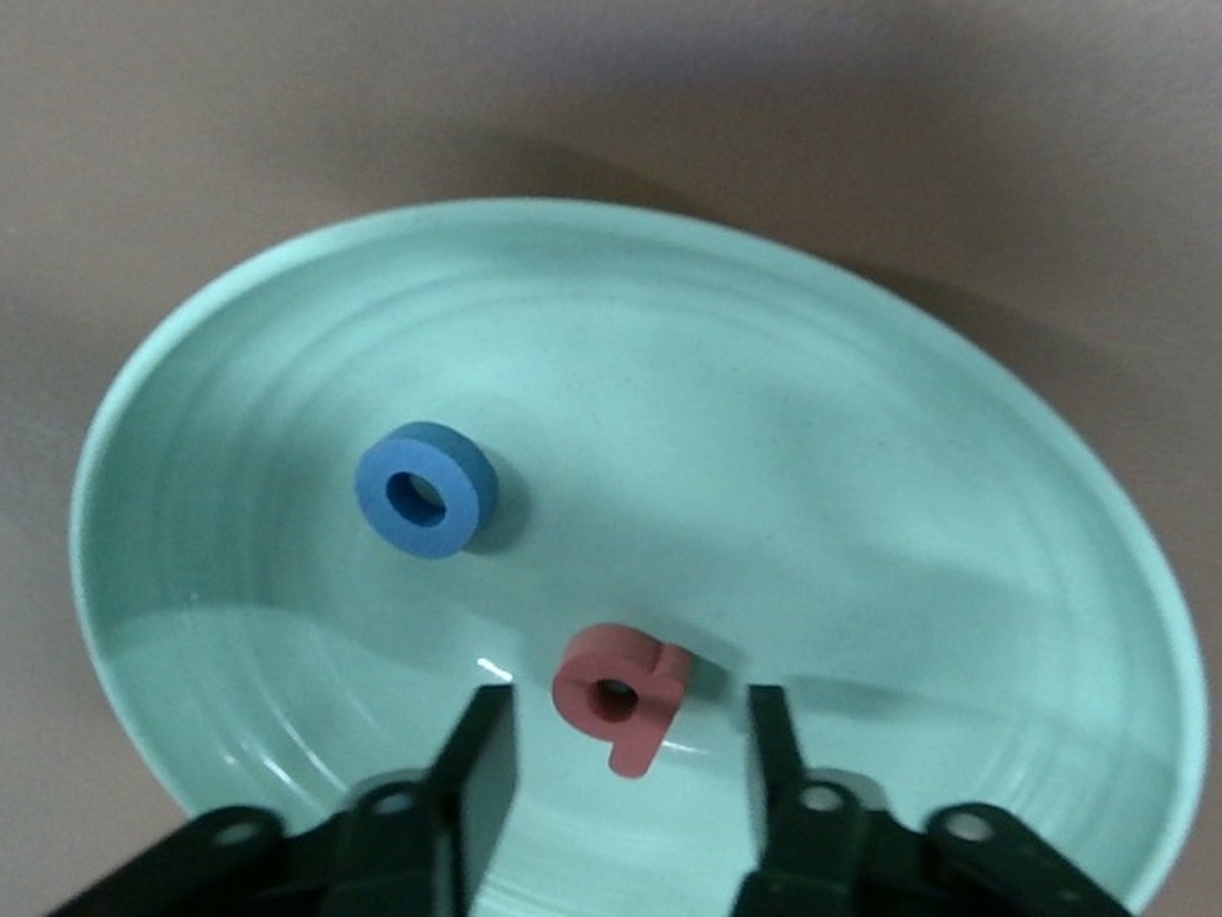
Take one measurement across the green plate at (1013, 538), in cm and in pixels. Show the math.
Actual size ≈ 17.5 cm
Edges: (73, 559), (1163, 559)
Apparent size = 1163 - 73 = 1090 px
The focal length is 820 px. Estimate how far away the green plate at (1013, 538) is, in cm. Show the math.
Distance from the camera = focal length * actual size / apparent size = 820 * 17.5 / 1090 = 13.2 cm
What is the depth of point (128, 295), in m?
0.150
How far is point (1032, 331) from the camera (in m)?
0.124
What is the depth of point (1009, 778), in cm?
15.4
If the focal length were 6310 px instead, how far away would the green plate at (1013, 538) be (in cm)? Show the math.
Distance from the camera = focal length * actual size / apparent size = 6310 * 17.5 / 1090 = 101.3 cm
